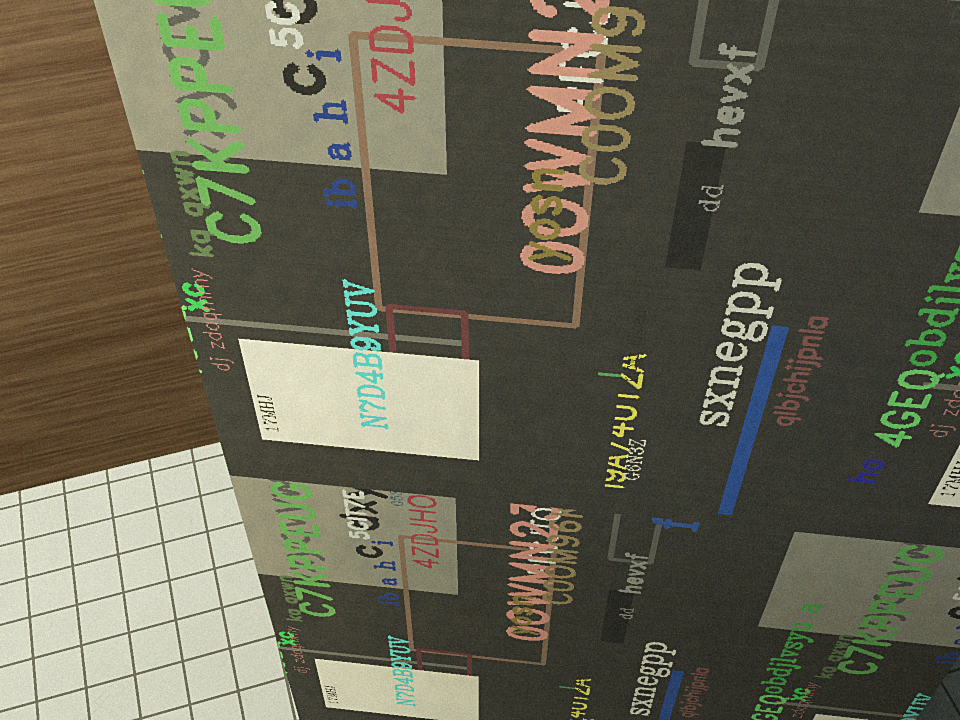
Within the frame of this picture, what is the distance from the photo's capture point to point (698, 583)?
32.4 cm

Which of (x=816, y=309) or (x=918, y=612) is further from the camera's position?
(x=918, y=612)

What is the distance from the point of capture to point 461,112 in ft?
0.687

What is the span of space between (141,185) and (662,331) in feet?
1.252

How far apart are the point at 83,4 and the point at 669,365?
13.40 inches

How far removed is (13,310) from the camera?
0.599m

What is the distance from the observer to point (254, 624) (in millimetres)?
456

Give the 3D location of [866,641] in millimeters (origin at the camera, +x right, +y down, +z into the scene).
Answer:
(108, 79, 338)

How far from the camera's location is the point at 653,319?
24.5 centimetres

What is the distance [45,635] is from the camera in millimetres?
453

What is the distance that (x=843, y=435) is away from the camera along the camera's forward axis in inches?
10.50

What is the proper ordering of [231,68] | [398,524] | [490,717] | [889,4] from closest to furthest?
[889,4], [231,68], [398,524], [490,717]

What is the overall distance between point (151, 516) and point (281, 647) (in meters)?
0.125

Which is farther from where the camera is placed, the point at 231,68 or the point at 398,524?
the point at 398,524

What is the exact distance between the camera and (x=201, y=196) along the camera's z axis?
23.3cm

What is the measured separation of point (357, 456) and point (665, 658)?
125mm

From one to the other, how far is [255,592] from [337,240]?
26.0 centimetres

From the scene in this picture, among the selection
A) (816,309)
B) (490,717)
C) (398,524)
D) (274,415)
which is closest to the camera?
(816,309)

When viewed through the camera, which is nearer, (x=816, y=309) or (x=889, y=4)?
(x=889, y=4)

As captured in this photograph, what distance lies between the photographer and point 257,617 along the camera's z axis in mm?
458

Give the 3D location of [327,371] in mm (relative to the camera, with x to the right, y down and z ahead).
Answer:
(-34, 3, 271)

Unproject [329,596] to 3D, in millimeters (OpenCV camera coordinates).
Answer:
(-44, 69, 354)

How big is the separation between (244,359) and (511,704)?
0.182m
